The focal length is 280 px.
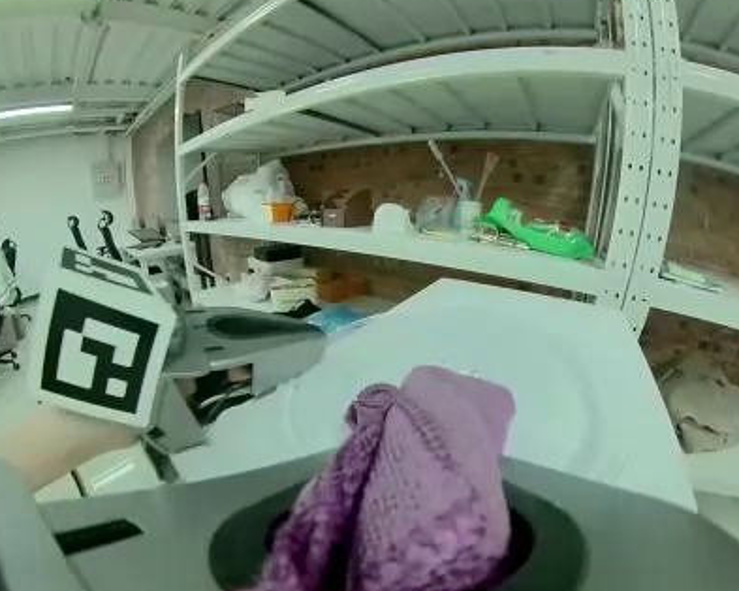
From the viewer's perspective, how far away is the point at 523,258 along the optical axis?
1.722 feet

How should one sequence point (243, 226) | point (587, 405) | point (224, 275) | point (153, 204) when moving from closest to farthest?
point (587, 405) < point (243, 226) < point (224, 275) < point (153, 204)

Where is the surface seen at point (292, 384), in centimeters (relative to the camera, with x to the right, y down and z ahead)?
(-6.0, 6.8, 21.2)

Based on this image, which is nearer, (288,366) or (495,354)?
(288,366)

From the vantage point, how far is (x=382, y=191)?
142.5cm

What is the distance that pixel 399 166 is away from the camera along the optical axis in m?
1.332

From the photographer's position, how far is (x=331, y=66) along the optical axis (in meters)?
1.318

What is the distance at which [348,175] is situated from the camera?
152.2cm

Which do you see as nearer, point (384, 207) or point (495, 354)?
point (495, 354)

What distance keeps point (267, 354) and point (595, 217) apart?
43.72 inches

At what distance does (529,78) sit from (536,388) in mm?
704

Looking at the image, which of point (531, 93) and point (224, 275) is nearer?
point (531, 93)

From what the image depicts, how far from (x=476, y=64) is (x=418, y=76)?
134mm

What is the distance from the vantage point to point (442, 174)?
1216 mm

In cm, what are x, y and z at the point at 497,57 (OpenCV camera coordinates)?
(23.9, -47.7, 43.5)

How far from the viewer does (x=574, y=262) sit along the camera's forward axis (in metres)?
0.490

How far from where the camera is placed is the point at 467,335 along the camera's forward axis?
0.922 feet

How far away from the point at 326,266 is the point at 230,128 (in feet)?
3.219

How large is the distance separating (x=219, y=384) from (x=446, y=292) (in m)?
0.327

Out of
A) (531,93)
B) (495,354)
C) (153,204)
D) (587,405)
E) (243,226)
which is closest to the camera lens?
(587,405)

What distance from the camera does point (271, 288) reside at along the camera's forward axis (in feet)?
4.156

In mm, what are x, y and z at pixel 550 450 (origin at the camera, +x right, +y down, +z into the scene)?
(106, 93, 135)

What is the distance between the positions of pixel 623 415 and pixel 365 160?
1.529 m
